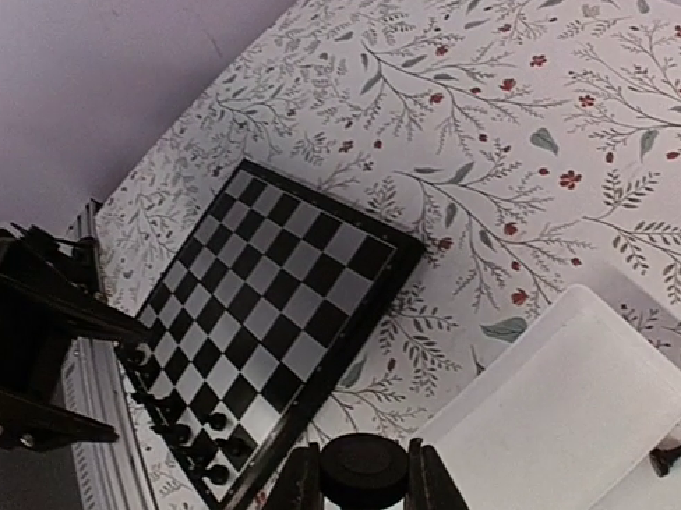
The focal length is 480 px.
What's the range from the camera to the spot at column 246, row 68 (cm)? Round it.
70 centimetres.
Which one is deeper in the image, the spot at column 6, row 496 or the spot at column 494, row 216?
The spot at column 6, row 496.
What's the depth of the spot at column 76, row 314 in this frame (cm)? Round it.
18 centimetres.
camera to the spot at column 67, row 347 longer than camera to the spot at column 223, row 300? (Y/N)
N.
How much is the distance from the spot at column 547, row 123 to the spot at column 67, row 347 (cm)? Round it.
38 centimetres.
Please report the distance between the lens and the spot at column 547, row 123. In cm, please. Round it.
36 centimetres.
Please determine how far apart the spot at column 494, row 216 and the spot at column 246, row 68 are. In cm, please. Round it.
52 centimetres.
